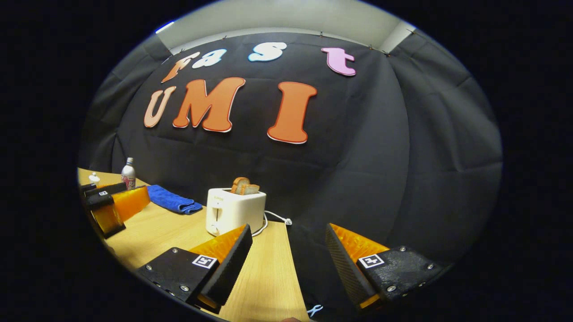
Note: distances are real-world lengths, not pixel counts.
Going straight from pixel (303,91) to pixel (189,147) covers 0.54 m.
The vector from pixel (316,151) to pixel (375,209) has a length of 0.37 m.
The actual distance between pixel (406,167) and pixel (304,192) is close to 0.50 m.
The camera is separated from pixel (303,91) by 0.52 m.
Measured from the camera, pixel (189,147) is 0.48 m away.
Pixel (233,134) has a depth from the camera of 0.50 m.
